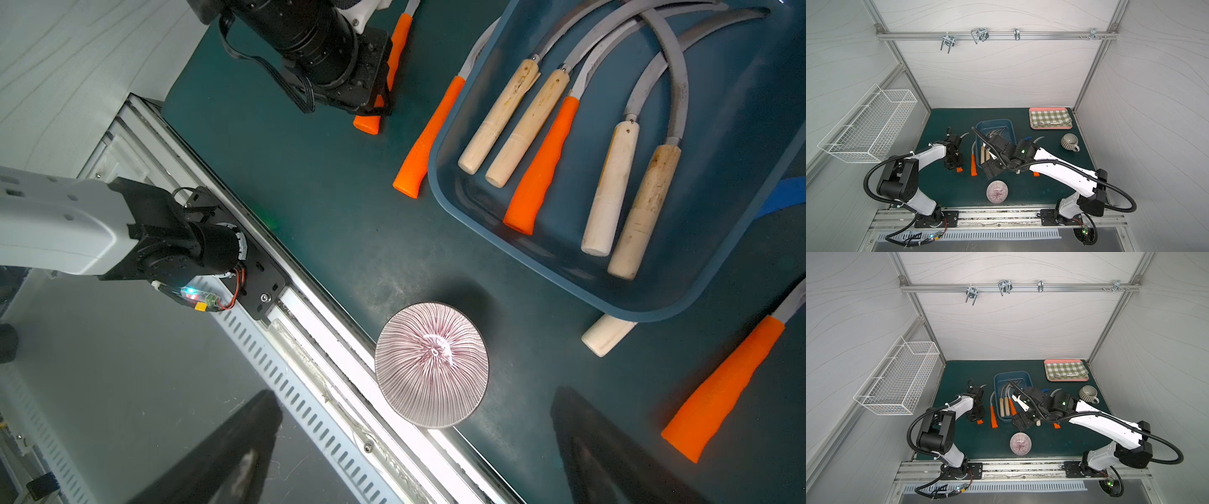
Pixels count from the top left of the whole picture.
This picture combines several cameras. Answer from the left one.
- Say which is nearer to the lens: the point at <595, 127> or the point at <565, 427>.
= point at <565, 427>
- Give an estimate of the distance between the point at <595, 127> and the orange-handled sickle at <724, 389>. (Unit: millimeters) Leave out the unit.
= 265
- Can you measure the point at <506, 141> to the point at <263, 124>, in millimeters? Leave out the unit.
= 337
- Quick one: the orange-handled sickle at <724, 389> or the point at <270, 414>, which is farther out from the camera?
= orange-handled sickle at <724, 389>
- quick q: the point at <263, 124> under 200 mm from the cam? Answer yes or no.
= No.
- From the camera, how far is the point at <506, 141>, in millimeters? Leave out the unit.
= 307
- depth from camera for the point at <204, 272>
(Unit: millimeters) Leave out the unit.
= 326
